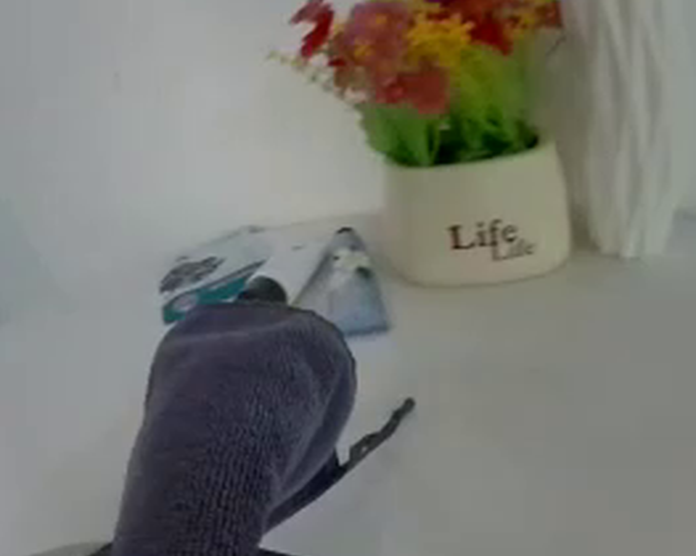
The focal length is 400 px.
**How far away does the point at column 445, row 202 sit from the point where this was shot? Measure in centimeters. A rough figure will do. Number only.**
26

**How far away does the point at column 448, row 554 sit from the point where this was shot? Measure in centimeters. A rough figure will do. Number only.**
14

**How far away does the point at column 189, row 22 sit from the point where this was shot? Measure in centimeters. A rough figure will do. Number only.**
34

